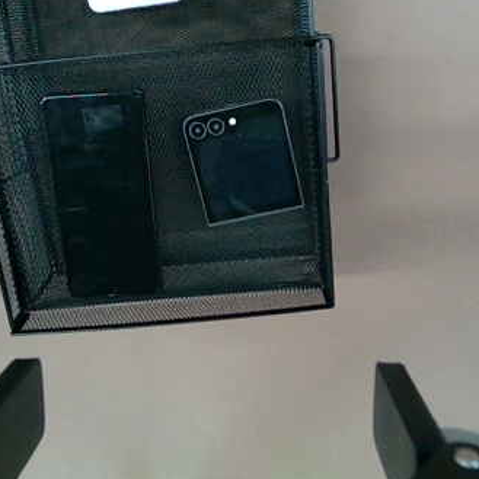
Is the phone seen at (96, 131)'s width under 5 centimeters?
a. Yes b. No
b.
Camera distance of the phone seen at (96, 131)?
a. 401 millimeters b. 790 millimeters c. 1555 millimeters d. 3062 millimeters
a.
